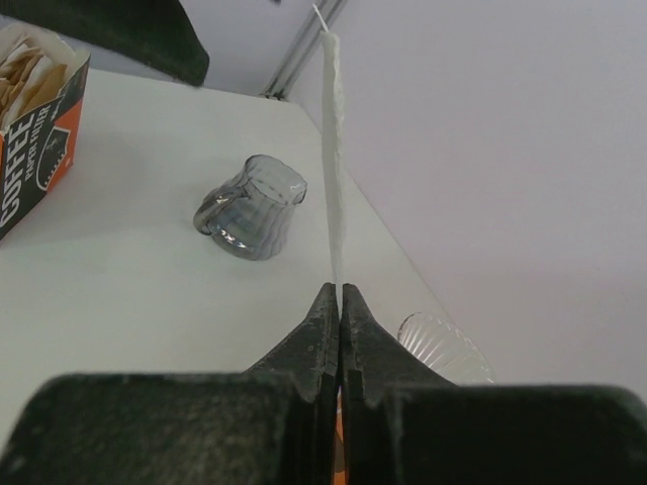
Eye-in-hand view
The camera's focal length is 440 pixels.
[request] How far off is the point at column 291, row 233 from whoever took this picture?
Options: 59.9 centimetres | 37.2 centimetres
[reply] 59.9 centimetres
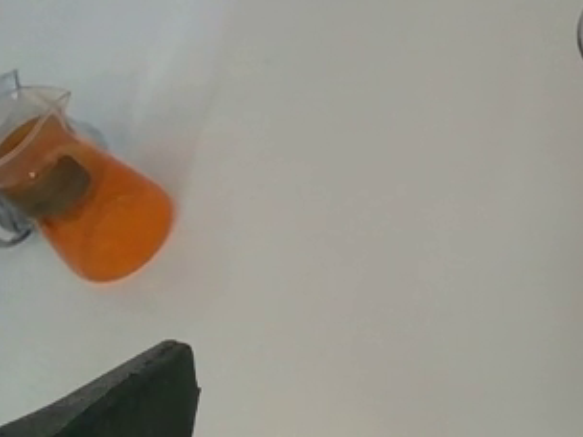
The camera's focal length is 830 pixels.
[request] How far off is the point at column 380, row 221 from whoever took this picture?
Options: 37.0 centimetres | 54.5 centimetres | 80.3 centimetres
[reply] 54.5 centimetres
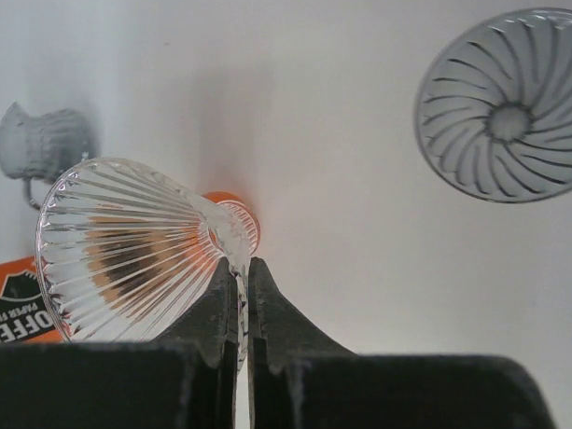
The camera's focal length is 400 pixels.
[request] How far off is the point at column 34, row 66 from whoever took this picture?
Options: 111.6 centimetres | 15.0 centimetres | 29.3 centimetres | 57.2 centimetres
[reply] 57.2 centimetres
